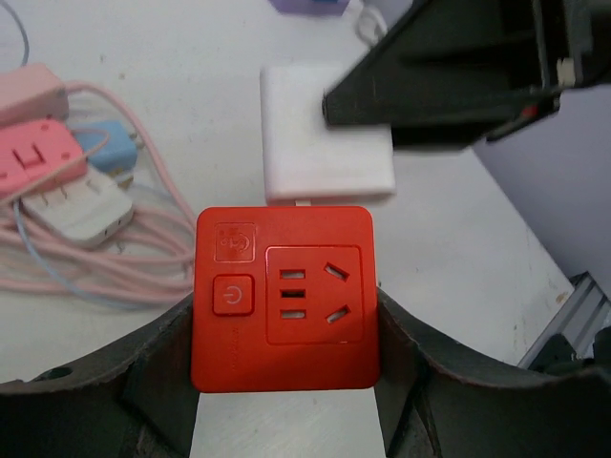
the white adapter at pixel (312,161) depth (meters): 0.145
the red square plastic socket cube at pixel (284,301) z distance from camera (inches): 4.5
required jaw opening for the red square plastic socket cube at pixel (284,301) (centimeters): 5.7
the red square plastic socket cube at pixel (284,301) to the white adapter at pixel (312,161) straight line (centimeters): 5.8
